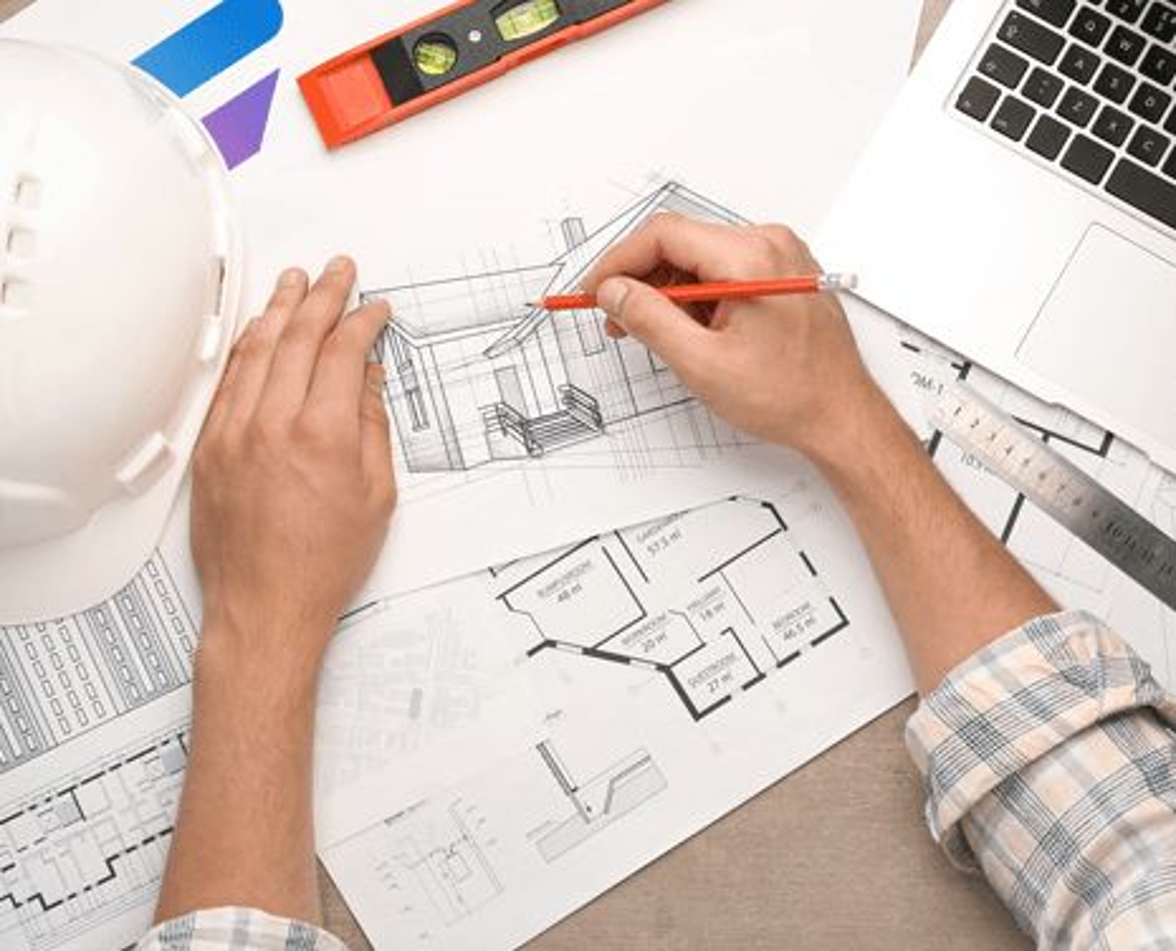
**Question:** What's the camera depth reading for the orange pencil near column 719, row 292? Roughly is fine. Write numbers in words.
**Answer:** ninety-six centimetres

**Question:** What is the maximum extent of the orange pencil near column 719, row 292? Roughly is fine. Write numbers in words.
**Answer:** fifteen centimetres

